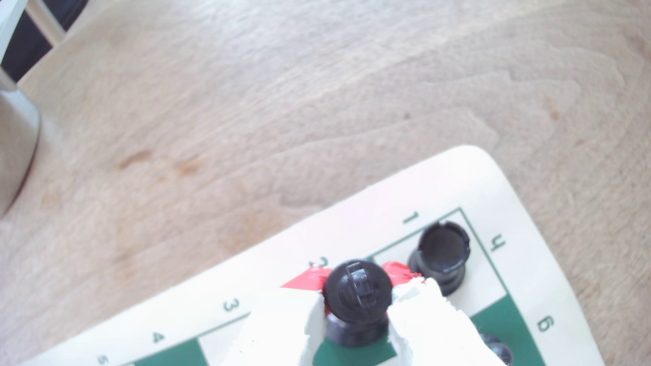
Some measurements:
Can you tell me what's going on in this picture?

A gripper with white and red fingers is at a dark chess piece near the corner of a green and white chessboard on a wooden table.

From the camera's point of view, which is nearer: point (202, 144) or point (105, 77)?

Point (202, 144)

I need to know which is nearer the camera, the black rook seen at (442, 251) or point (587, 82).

The black rook seen at (442, 251)

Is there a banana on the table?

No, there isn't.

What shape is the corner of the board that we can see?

It is rounded.

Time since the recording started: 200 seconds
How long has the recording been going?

200 seconds

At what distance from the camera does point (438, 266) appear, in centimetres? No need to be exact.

12 centimetres

